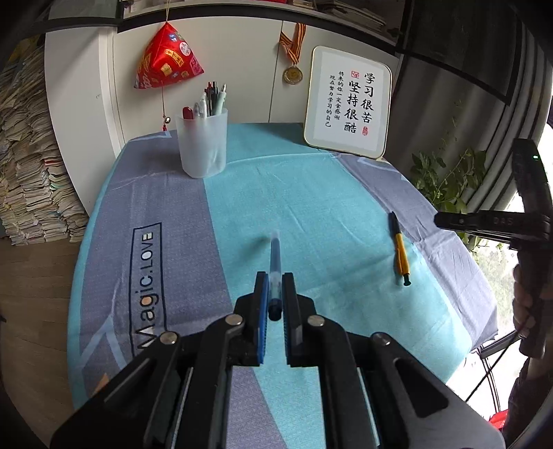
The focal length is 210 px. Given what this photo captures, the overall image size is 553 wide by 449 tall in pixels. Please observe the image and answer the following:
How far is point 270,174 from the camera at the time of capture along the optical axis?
0.324m

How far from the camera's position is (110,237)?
198mm

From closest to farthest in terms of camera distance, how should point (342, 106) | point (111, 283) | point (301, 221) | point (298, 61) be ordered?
1. point (111, 283)
2. point (301, 221)
3. point (342, 106)
4. point (298, 61)

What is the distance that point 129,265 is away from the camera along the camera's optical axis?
18.2cm

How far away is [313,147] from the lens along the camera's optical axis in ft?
1.359

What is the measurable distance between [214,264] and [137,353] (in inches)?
4.63

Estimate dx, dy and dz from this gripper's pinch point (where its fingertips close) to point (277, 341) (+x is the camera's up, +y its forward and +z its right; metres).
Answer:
(-0.062, 0.029, 0.000)

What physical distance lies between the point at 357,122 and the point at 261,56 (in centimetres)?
38.7

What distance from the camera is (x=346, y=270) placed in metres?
0.219

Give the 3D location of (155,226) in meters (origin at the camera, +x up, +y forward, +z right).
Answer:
(-0.001, 0.223, -0.146)

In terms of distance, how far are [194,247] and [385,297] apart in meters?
0.212

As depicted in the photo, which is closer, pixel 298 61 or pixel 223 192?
pixel 223 192

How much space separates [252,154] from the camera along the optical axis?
1.186 ft

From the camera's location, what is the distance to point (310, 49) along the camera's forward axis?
1.677 feet

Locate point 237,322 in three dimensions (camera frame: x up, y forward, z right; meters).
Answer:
(-0.038, 0.076, -0.016)

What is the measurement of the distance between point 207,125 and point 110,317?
0.248 meters

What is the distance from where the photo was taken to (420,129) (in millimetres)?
672

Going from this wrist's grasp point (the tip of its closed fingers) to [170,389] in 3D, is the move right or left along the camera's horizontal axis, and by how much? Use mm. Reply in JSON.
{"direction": "left", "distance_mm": 33}

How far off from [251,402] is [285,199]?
0.795 feet

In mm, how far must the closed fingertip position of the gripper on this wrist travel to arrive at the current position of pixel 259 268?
81

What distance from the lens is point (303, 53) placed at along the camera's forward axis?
51.9 centimetres

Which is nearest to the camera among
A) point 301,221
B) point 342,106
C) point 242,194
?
point 301,221

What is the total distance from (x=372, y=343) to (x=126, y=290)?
20.9 centimetres

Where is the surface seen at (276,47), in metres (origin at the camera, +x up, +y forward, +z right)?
(0.552, 0.484, -0.003)

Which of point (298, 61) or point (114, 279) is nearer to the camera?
point (114, 279)

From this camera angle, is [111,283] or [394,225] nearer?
[111,283]

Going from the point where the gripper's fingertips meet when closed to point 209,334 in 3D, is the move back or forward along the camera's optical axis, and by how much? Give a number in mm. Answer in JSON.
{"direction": "back", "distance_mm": 63}
